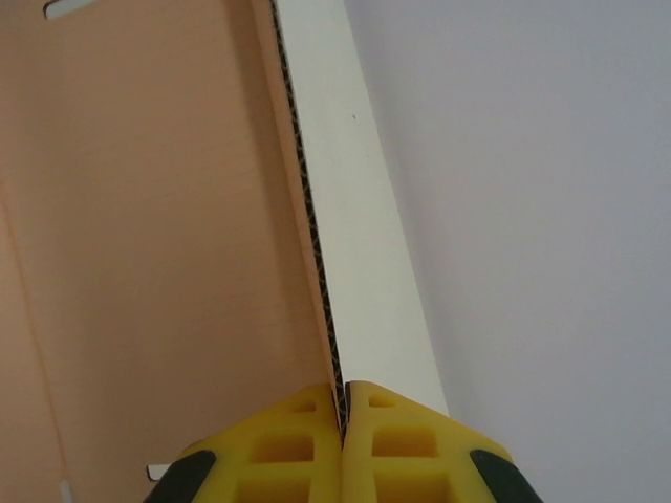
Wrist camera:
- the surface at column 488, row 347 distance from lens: 497 mm
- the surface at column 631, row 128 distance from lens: 386 mm
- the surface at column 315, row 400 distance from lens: 82 mm
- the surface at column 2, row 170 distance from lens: 114 mm
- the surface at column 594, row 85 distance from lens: 394 mm
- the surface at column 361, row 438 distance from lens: 66 mm
